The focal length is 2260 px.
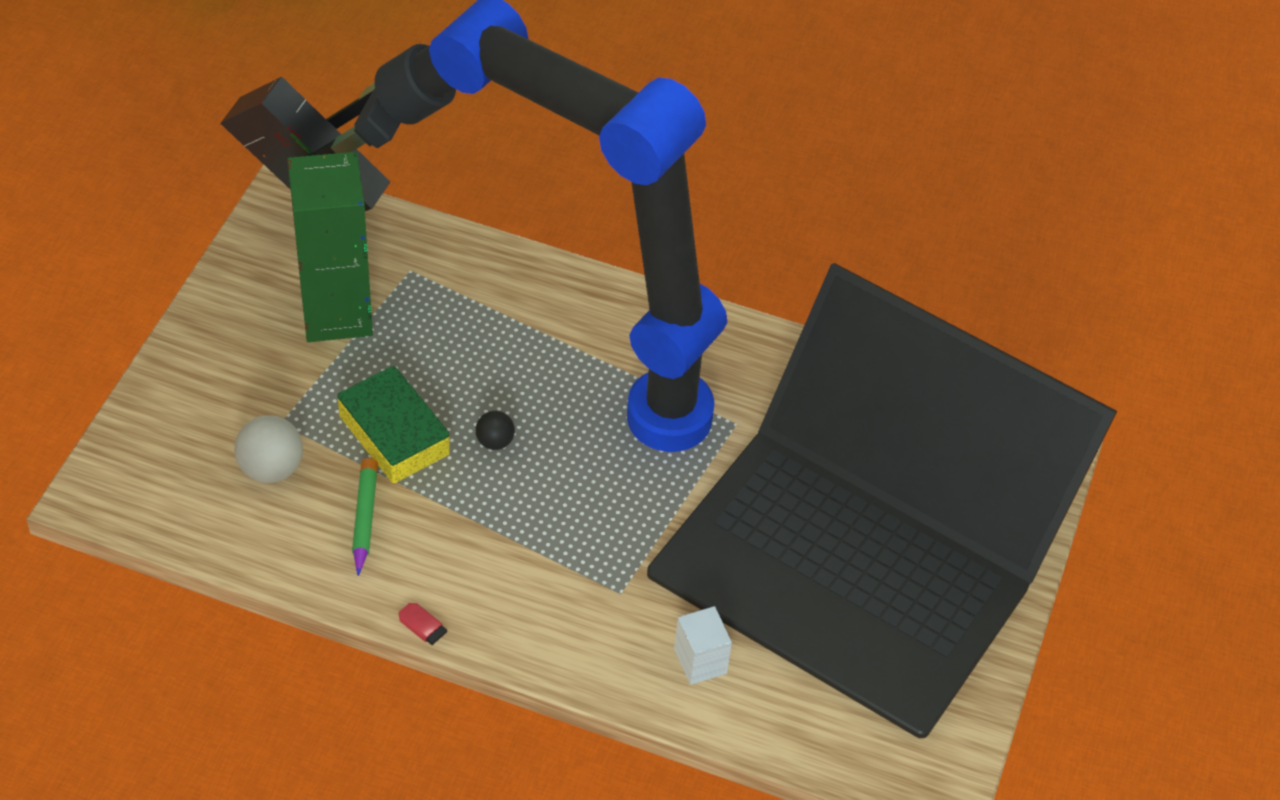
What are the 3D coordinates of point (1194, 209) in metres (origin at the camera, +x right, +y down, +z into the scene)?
(0.857, -0.294, 3.490)

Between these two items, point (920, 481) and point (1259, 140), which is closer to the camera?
point (920, 481)

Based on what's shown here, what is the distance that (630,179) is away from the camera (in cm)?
202.4

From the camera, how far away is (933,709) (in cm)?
210.2

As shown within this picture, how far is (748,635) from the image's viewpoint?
214.9cm

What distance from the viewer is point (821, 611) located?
85.14 inches

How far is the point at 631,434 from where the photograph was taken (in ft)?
7.533

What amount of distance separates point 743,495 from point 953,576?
22.1 cm

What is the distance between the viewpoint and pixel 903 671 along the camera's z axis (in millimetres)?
2126

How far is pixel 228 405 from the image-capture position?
2.293 m

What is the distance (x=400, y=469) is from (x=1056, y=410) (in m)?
0.641

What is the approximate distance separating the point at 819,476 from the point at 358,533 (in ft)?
1.514

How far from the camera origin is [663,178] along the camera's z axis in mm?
2027

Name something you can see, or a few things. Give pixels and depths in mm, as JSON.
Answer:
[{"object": "laptop", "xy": [888, 502], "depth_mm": 2244}, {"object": "marker", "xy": [364, 512], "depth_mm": 2200}]

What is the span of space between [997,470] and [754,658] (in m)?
0.300

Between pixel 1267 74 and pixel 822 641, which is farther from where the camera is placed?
pixel 1267 74

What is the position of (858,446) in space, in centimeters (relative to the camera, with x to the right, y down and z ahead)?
(21.7, 4.6, 224.7)

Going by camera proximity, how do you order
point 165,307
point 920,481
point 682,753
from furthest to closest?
point 165,307 > point 920,481 > point 682,753
